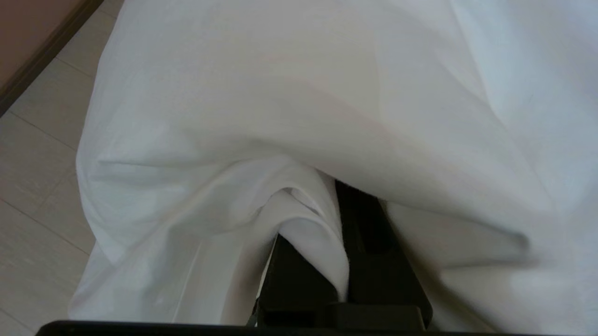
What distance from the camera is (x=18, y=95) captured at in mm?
844

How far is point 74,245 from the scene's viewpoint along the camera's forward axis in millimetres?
746

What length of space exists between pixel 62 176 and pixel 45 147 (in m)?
0.10

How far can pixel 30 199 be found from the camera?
773 mm

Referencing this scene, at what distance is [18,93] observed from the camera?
84.2cm

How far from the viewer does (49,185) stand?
0.78m

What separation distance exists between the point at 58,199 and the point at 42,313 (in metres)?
0.27

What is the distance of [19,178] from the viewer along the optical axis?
786mm

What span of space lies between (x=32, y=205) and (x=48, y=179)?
7.3cm

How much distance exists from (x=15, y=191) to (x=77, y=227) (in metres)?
0.20

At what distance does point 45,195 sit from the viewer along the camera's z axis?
2.544 ft

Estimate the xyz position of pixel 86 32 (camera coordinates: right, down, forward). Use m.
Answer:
(-0.625, -0.412, 0.888)

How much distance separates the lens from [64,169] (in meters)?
0.79

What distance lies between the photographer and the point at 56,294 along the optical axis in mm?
721

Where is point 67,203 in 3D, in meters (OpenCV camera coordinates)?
(-0.592, 0.079, 0.771)

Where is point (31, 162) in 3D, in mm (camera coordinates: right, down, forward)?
(-706, -27, 796)

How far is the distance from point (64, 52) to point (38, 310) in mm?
695

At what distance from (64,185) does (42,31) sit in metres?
0.44
